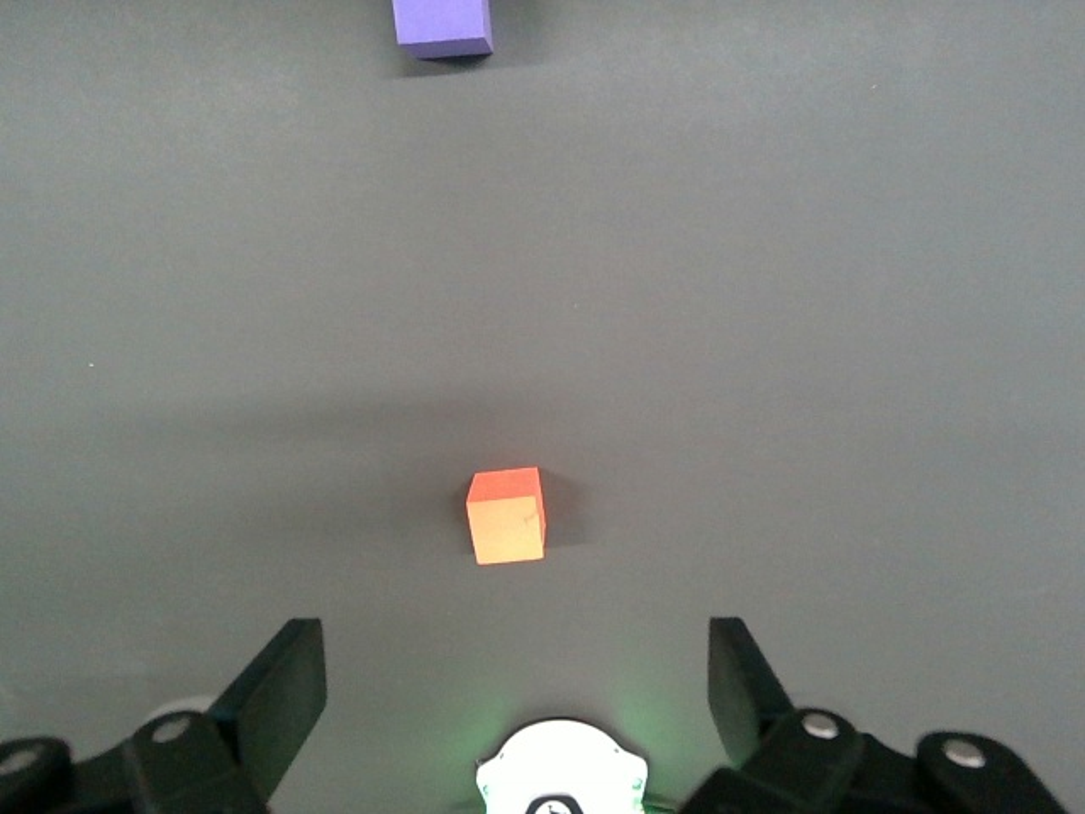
Width across the orange block at column 506, row 516, please. [mm] Number only.

66

In this image, which is closer: the orange block at column 506, row 516 or the purple block at column 434, row 29?

purple block

